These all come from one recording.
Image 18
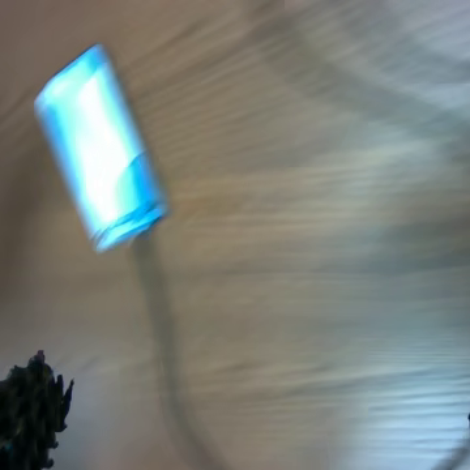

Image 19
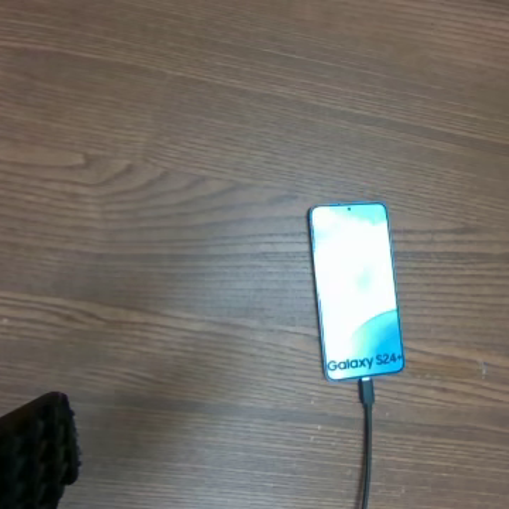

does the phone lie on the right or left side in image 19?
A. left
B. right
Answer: B
